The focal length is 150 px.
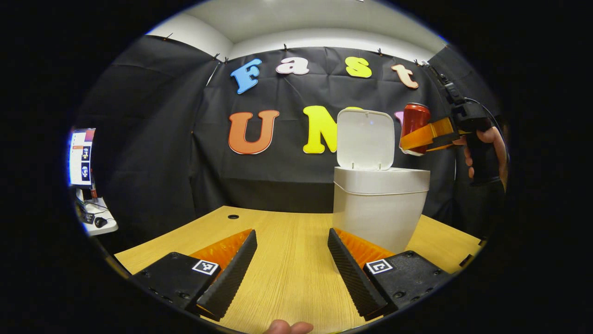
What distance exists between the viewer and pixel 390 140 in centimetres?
37.1

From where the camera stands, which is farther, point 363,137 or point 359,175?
point 363,137

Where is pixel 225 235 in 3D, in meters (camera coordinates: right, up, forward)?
(-0.230, -0.249, 0.411)

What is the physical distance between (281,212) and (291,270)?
15.99 inches

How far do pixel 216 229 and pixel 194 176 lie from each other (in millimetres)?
454

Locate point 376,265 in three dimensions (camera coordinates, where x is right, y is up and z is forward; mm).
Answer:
(51, -68, 64)

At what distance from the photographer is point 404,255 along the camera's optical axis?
6.4 centimetres

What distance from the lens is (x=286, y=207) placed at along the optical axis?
0.701 meters

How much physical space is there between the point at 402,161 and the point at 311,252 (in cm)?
67.4

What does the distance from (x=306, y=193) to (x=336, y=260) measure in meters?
0.580

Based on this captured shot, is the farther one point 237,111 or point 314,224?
point 237,111

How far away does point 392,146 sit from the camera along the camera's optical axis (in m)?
0.371

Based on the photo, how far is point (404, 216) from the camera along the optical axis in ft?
0.695

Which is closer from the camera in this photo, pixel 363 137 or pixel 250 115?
pixel 363 137

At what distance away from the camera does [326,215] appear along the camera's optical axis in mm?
645

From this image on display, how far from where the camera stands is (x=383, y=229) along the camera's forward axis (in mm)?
221

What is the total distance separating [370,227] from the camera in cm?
22.4

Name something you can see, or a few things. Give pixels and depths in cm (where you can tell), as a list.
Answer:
- white garbage bin [380,208]: 21.4 cm
- wooden desk [287,260]: 32.3 cm
- monitor [81,157]
